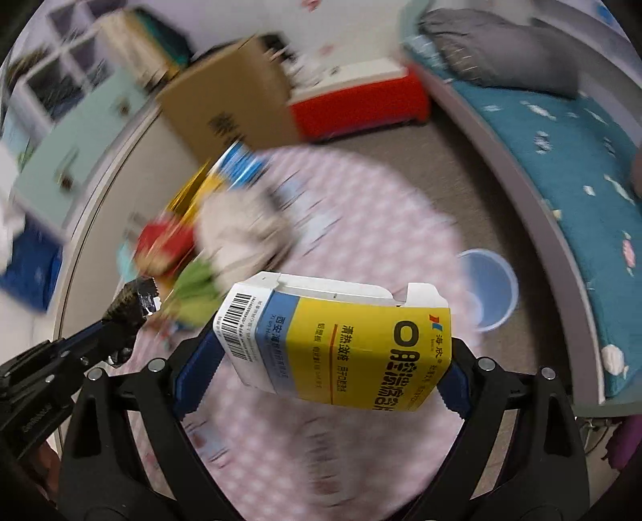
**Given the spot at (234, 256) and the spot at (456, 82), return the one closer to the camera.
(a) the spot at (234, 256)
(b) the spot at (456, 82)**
(a)

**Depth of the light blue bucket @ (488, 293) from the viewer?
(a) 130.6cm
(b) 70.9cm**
(b)

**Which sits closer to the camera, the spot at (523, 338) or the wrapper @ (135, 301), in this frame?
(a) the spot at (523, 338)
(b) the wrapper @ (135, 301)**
(b)

